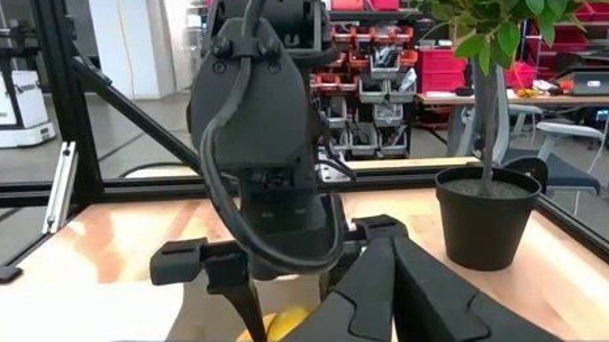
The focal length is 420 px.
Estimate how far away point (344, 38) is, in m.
2.345
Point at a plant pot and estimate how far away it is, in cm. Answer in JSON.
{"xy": [484, 221], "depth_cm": 46.1}
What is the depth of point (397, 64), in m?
2.364
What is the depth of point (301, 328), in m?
0.062
